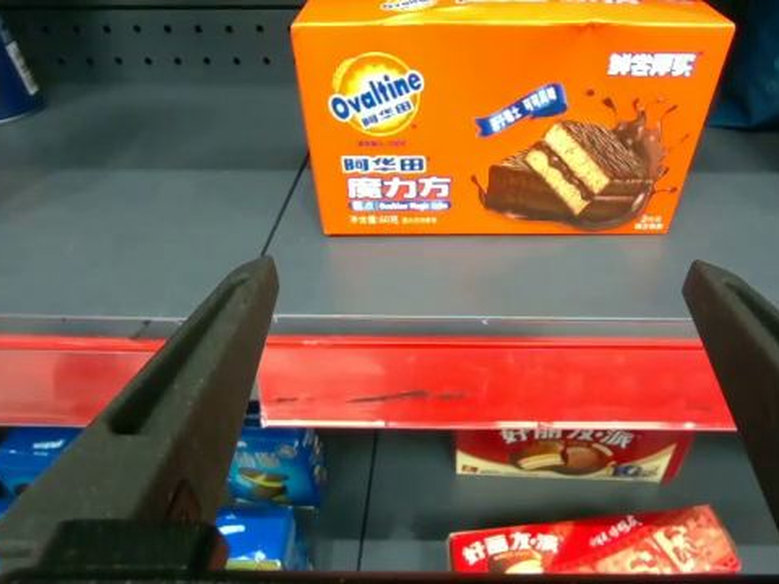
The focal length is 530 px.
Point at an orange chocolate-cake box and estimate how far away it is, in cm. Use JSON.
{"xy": [508, 120], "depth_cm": 24.4}
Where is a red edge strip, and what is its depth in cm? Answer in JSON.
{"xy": [466, 382], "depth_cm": 23.1}
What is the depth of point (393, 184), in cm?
25.9
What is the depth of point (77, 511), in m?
0.062
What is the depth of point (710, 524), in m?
0.482
